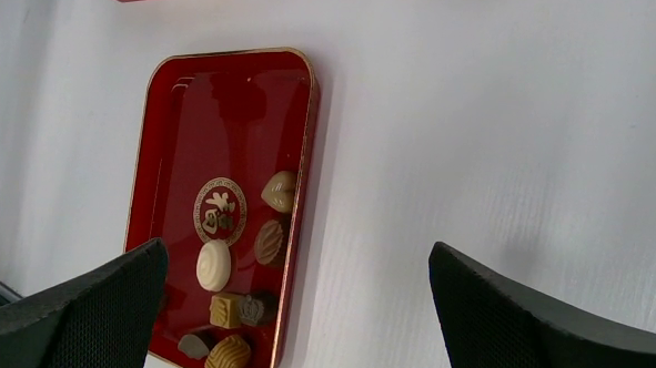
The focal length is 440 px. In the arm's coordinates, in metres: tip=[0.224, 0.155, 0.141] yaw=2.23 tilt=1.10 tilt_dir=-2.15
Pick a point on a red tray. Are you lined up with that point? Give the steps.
Red tray: pixel (230, 115)
Spot straight below the gripper: (417, 253)
Gap right in the picture ≈ -0.141 m
Gap up in the picture ≈ 0.105 m
Picture right, in the arm's axes = (cos(yaw), sin(yaw)) = (cos(2.23), sin(2.23)) = (-0.612, 0.790)
Picture up, in the arm's axes = (-sin(yaw), cos(yaw)) = (-0.790, -0.612)
Move = gap right · picture right + gap up · picture up = -0.141 · (-0.612, 0.790) + 0.105 · (-0.790, -0.612) = (0.003, -0.176) m
Goal = tip + move = (0.224, 0.155) + (0.003, -0.176) = (0.227, -0.021) m
Distance to move = √(0.003² + (-0.176)²) = 0.176 m
Lined up (within 0.02 m)? 0.176 ≥ 0.02, so no
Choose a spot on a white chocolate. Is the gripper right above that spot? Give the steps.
White chocolate: pixel (215, 258)
Spot straight below the gripper: (417, 253)
Gap right in the picture ≈ -0.145 m
Gap up in the picture ≈ -0.004 m
Picture right, in the arm's axes = (cos(yaw), sin(yaw)) = (cos(2.23), sin(2.23)) = (-0.612, 0.790)
Picture up, in the arm's axes = (-sin(yaw), cos(yaw)) = (-0.790, -0.612)
Move = gap right · picture right + gap up · picture up = -0.145 · (-0.612, 0.790) + (-0.004) · (-0.790, -0.612) = (0.092, -0.112) m
Goal = tip + move = (0.224, 0.155) + (0.092, -0.112) = (0.316, 0.043) m
Distance to move = √(0.092² + (-0.112)²) = 0.145 m
Lined up (within 0.02 m)? 0.145 ≥ 0.02, so no
